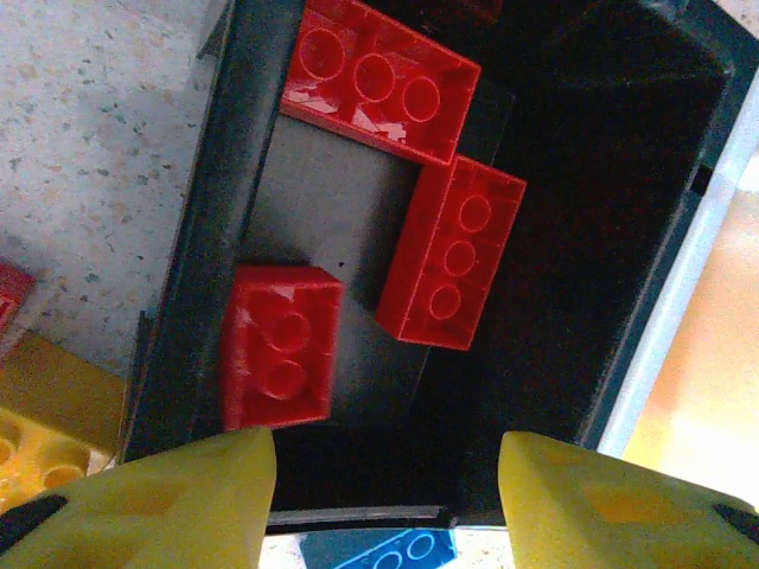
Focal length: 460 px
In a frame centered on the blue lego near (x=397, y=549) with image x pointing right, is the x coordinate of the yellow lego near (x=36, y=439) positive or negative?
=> negative
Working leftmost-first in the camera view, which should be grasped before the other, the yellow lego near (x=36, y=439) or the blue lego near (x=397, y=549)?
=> the yellow lego
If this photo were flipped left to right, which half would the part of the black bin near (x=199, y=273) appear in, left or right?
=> right
